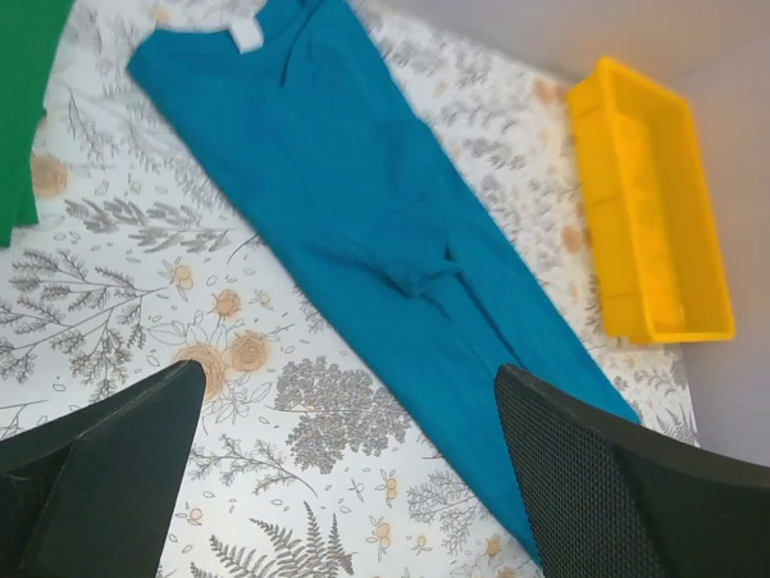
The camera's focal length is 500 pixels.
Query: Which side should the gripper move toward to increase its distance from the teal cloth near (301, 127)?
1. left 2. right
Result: 2
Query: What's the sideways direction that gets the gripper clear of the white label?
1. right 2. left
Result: 1
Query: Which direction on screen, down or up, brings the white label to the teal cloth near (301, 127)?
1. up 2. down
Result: 2
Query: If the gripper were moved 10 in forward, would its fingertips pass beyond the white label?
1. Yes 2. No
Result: 2
